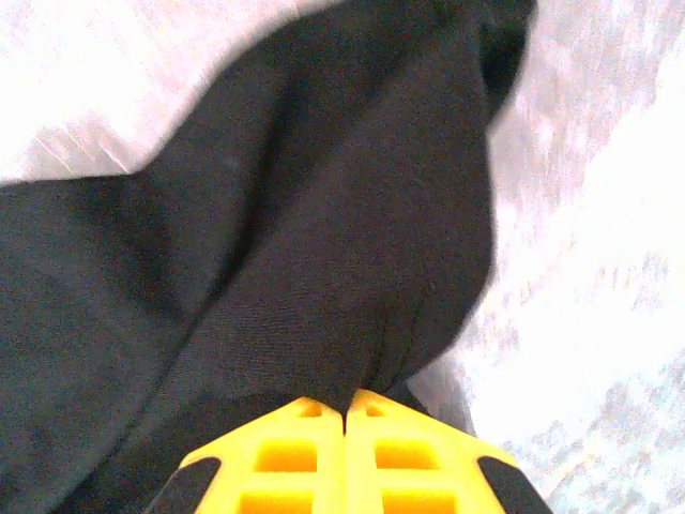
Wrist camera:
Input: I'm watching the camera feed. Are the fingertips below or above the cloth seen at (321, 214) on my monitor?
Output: below
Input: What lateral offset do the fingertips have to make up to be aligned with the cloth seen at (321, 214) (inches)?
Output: left by 0.3
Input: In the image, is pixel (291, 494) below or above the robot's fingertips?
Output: below
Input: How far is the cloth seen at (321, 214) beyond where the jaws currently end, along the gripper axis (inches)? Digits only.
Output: 1.5
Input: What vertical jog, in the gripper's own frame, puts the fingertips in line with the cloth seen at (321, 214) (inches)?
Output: up by 1.3
